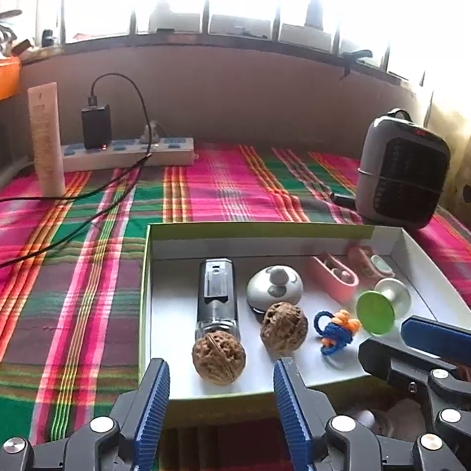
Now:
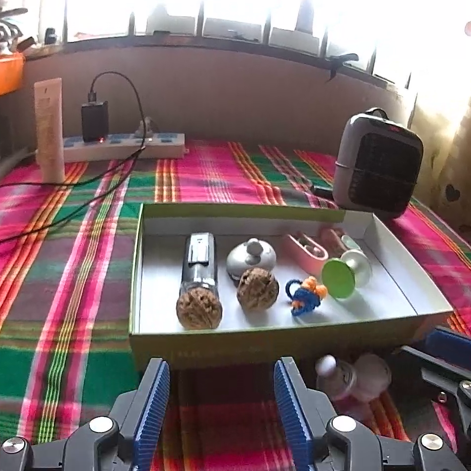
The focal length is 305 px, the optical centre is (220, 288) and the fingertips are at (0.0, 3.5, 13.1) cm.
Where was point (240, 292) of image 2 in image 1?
[265, 332]
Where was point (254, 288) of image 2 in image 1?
[281, 328]
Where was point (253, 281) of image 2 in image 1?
[280, 321]
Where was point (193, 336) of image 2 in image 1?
[216, 398]
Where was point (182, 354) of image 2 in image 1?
[204, 415]
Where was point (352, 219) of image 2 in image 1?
[380, 235]
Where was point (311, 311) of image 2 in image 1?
[343, 348]
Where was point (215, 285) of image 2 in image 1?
[236, 325]
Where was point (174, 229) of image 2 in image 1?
[186, 252]
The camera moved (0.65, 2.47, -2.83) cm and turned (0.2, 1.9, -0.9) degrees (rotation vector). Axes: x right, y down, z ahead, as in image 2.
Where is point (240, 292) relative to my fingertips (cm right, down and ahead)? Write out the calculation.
Same point in image 1: (265, 332)
Lens distortion: small
Corrected for the turn = (265, 332) rotated by (-0.2, -1.9, 0.9) degrees = (254, 334)
Disparity in y = 334 − 292 = 42 px
Pixels from centre = 334 − 288 = 46 px
Depth = (focal length × move down − pixels from centre × move ahead) / disparity = (305 × 2.47 − 46 × (-2.83)) / 42 = (753.35 − (-130.18)) / 42 = 883.53 / 42 = 21.0 cm
Right of the camera = (x − centre x) × depth / focal length = (240 − 220) × 21.0 / 305 = 1.4 cm
Down from the camera = (y − centre y) × depth / focal length = (292 − 288) × 21.0 / 305 = 0.3 cm
Offset = (right, down, depth) − fingertips = (1.4, 0.3, 21.0) − (0.0, 3.5, 13.1) = (1.4, -3.2, 7.9) cm
Between the fingers? no
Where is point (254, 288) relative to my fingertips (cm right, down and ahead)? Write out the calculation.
Same point in image 1: (281, 328)
Lens distortion: small
Corrected for the turn = (281, 328) rotated by (-0.2, -1.9, 0.9) degrees = (270, 330)
Disparity in y = 330 − 288 = 42 px
Pixels from centre = 330 − 288 = 42 px
Depth = (focal length × move down − pixels from centre × move ahead) / disparity = (305 × 2.47 − 42 × (-2.83)) / 42 = (753.35 − (-118.86)) / 42 = 872.21 / 42 = 20.8 cm
Right of the camera = (x − centre x) × depth / focal length = (254 − 220) × 20.8 / 305 = 2.3 cm
Down from the camera = (y − centre y) × depth / focal length = (288 − 288) × 20.8 / 305 = 0.0 cm
Offset = (right, down, depth) − fingertips = (2.3, 0.0, 20.8) − (0.0, 3.5, 13.1) = (2.3, -3.5, 7.7) cm
Between the fingers? no
